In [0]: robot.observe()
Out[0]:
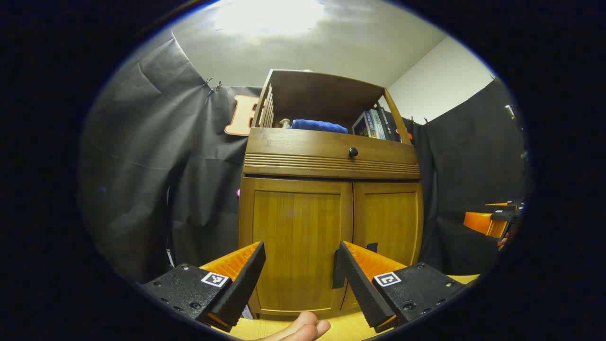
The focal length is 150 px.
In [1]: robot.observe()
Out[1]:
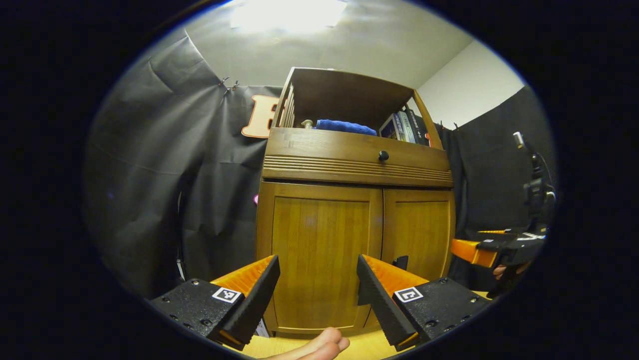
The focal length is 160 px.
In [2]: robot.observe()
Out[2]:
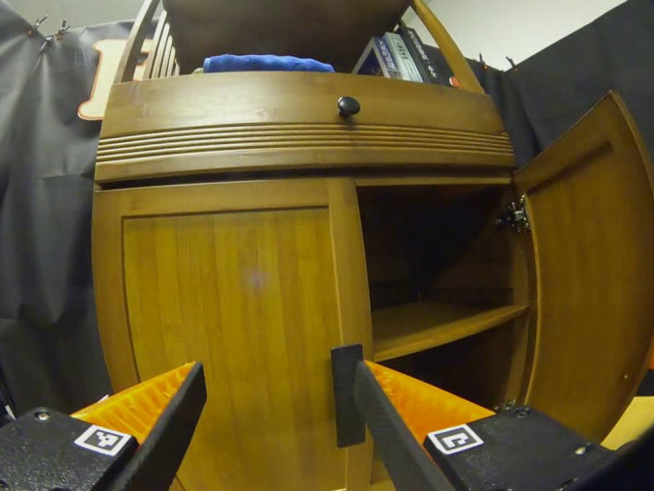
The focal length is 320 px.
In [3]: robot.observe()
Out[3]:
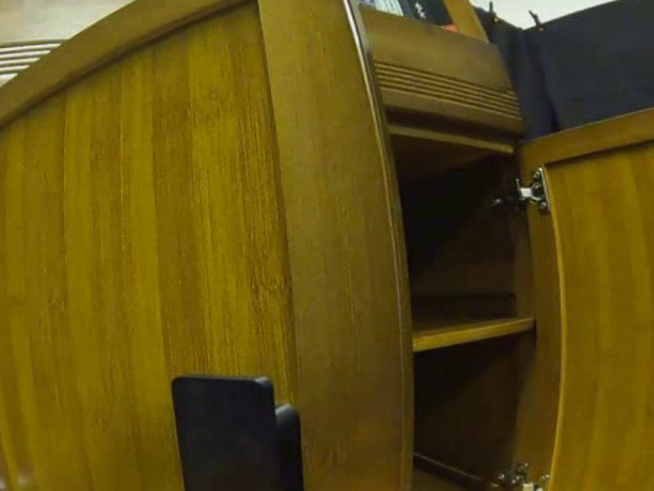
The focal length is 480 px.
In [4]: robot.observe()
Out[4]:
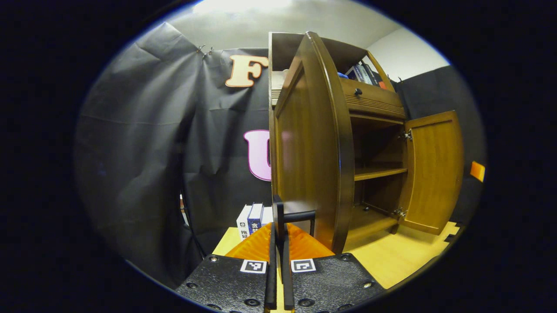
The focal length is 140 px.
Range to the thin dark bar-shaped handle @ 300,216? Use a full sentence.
From the viewpoint of this photo, the thin dark bar-shaped handle @ 300,216 is 12.5 cm away.

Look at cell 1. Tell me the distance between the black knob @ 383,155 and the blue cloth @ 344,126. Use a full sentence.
The distance of the black knob @ 383,155 from the blue cloth @ 344,126 is about 14.4 cm.

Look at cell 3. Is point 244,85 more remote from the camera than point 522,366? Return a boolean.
false

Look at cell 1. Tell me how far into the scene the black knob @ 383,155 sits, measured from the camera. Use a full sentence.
Along the camera's viewing axis, the black knob @ 383,155 is 35.1 cm out.

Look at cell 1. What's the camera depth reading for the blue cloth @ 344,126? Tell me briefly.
The camera depth at the blue cloth @ 344,126 is 41.0 cm.

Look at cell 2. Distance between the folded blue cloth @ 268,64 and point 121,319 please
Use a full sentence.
Taking depth into account, the folded blue cloth @ 268,64 and point 121,319 are 38.2 cm apart.

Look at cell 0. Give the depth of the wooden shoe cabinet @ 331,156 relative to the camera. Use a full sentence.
Along the camera's viewing axis, the wooden shoe cabinet @ 331,156 is 38.0 cm out.

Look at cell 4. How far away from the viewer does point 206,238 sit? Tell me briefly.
Point 206,238 has a depth from the camera of 56.1 cm.

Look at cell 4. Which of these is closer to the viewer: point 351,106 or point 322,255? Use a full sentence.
The nearer to the camera, of point 351,106 and point 322,255, is point 322,255.

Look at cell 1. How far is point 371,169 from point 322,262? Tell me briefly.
Point 371,169 and point 322,262 sit about 25.7 cm from each other.

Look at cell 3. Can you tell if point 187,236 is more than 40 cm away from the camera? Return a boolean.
false

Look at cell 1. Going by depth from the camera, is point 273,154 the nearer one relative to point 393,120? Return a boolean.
true

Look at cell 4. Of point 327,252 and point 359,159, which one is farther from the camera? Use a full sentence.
Between point 359,159 and point 327,252, the object deeper in the scene is point 359,159.

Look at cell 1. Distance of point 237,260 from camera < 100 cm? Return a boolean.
true

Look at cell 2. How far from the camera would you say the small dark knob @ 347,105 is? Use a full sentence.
From the lens, the small dark knob @ 347,105 is about 30.6 cm away.

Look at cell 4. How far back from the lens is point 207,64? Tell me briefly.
Point 207,64 appears at a camera distance of 60.6 cm.

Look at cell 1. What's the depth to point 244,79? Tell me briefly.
Along the camera's viewing axis, point 244,79 is 118.8 cm out.

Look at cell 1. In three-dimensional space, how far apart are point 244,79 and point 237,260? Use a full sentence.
In the real scene, point 244,79 and point 237,260 are separated by 177.8 cm, point to point.

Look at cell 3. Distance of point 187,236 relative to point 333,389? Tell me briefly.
The distance separating point 333,389 and point 187,236 is roughly 7.4 cm.

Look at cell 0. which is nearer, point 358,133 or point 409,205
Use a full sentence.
Out of point 358,133 and point 409,205, closest to the camera is point 409,205.

